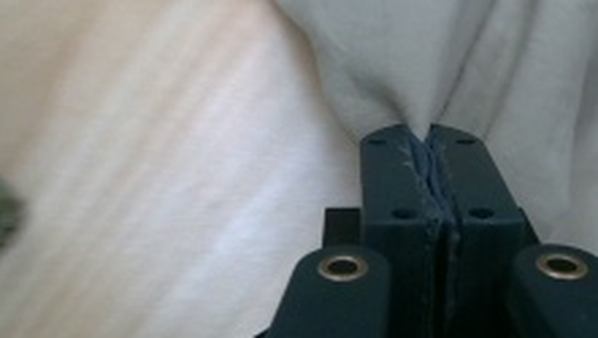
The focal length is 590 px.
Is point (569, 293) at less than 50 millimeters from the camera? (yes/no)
No.
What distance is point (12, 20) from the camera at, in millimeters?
193 millimeters.
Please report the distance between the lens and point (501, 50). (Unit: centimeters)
13.9 centimeters.
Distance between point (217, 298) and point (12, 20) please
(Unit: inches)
4.6 inches.
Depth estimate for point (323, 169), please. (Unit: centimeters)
14.9 centimeters.
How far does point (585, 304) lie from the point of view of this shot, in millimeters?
66 millimeters.
